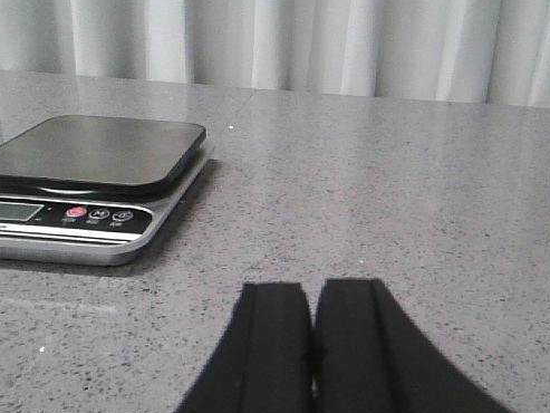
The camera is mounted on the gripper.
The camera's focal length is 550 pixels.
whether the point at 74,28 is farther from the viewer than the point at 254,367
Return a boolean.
True
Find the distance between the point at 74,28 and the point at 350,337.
In the real scene, the point at 74,28 and the point at 350,337 are separated by 80.8 centimetres, point to point.
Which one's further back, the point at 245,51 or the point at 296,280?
Given the point at 245,51 and the point at 296,280, the farther one from the lens is the point at 245,51.
